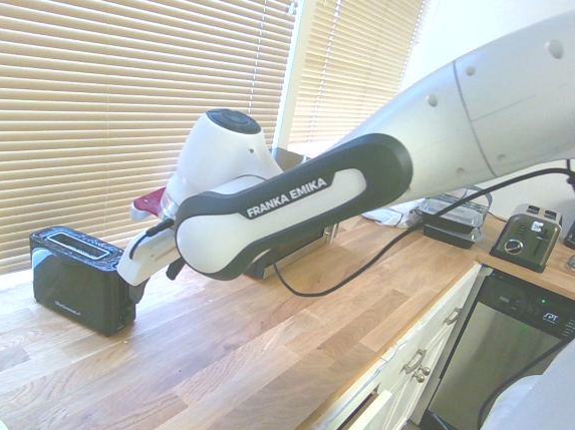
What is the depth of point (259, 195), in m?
0.38
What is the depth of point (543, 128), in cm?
29.5
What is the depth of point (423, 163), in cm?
33.3
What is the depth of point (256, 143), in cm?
47.7
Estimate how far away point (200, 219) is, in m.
0.41
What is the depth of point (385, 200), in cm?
34.2
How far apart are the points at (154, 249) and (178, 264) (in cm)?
17.4
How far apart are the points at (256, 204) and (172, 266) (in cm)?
37.1
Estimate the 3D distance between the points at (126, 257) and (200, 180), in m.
0.15
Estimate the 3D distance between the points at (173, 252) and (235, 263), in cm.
20.9
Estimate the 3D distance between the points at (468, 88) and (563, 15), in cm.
7.8
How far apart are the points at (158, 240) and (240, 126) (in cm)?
18.8
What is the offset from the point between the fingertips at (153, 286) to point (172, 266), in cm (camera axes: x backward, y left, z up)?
-1.5, -3.0, 3.4
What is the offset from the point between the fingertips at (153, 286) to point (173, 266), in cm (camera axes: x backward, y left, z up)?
-1.4, -3.2, 3.4
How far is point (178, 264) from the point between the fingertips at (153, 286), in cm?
5.7
